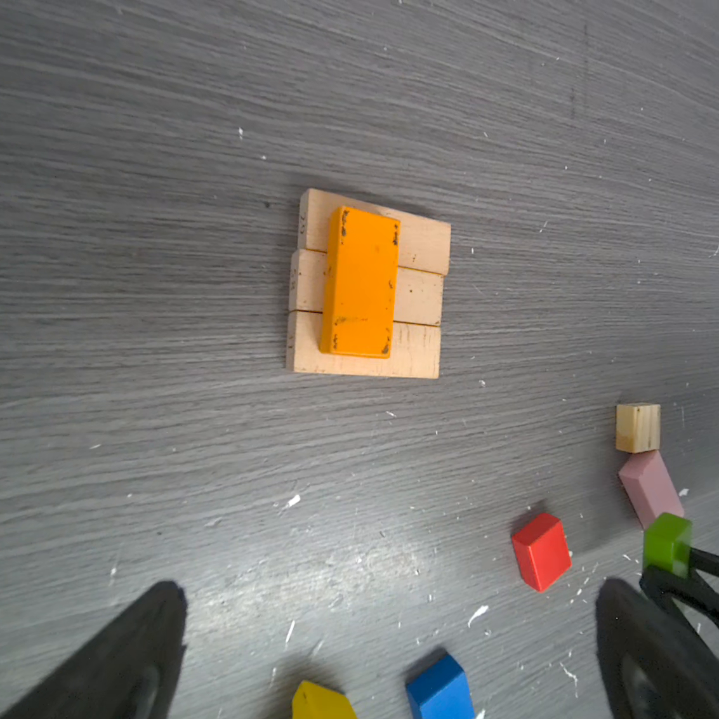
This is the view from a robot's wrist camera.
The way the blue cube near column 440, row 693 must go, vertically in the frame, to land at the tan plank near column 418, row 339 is up.
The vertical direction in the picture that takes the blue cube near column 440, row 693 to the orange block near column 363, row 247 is up.
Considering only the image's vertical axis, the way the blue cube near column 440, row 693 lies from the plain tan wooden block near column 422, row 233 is down.
